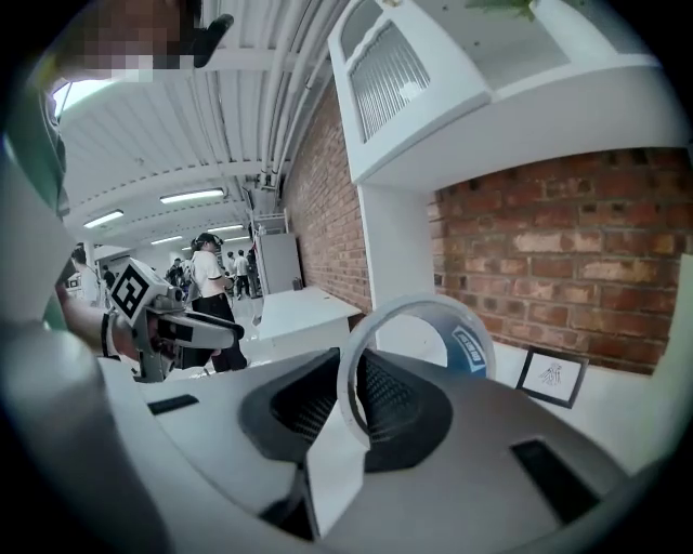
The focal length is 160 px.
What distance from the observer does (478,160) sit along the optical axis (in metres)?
0.241

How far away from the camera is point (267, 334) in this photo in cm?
79.3

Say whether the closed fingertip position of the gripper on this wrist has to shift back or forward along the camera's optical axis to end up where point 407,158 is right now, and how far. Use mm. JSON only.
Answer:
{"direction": "forward", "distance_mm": 147}

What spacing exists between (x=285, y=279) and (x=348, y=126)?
87.92 inches

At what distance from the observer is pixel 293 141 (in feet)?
5.685

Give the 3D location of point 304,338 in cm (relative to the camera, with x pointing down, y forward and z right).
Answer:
(38.4, 86.9, -25.3)

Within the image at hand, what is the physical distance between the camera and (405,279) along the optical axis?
0.427 m

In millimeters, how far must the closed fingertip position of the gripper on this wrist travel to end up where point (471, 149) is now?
358

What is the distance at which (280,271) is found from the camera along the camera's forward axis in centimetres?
225.3

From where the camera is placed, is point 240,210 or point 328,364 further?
point 240,210

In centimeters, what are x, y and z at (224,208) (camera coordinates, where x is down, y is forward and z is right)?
(-168.4, 365.0, -338.0)

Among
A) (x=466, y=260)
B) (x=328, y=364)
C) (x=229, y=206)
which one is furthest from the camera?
(x=229, y=206)

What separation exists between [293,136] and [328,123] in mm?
936

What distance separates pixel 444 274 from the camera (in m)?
0.528

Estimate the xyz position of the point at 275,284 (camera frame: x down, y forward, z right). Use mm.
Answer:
(195, 2214, -1055)

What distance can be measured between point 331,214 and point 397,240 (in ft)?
3.155

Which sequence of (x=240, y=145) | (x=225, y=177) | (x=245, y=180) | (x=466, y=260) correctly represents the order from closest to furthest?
1. (x=466, y=260)
2. (x=240, y=145)
3. (x=225, y=177)
4. (x=245, y=180)

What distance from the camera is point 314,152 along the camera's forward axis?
137.5cm

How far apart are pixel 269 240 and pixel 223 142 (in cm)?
162.1

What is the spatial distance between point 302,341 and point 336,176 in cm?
111.0

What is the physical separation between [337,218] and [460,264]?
36.32 inches

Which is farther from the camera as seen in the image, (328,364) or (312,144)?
(312,144)

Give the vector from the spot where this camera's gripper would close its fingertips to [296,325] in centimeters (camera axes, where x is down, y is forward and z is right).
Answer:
(26.4, 78.8, -30.2)

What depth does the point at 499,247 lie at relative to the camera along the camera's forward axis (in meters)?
0.354

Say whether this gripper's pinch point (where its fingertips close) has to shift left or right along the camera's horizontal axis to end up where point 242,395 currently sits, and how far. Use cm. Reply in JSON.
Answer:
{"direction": "left", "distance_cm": 3.5}

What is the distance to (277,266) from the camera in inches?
87.62

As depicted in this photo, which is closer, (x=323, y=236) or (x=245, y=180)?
(x=323, y=236)
